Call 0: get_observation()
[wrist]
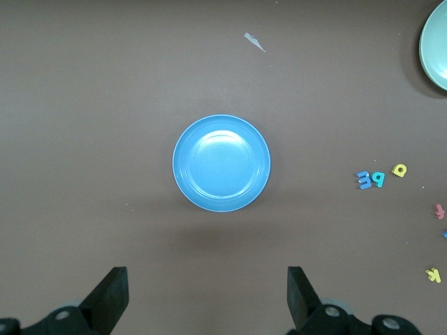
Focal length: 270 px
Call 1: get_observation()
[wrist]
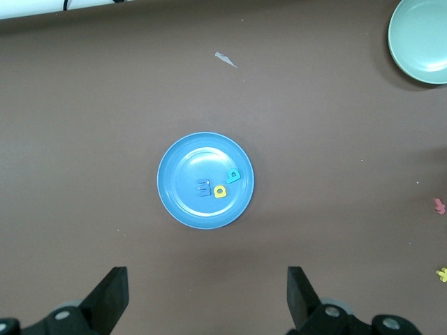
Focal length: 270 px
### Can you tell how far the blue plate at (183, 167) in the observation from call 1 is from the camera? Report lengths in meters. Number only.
0.564

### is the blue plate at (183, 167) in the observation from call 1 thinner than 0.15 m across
nope

